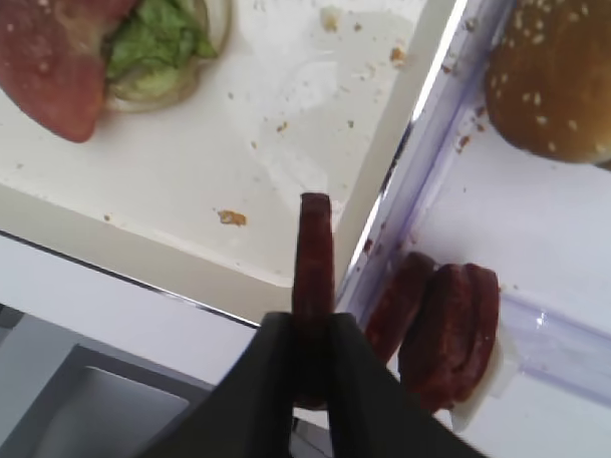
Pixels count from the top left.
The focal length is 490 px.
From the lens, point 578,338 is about 23.3 cm away.
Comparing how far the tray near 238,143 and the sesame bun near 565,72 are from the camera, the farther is the tray.
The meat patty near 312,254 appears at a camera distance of 11.3 cm.
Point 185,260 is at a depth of 23.6 cm.
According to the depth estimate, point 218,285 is 23.1 cm from the camera.
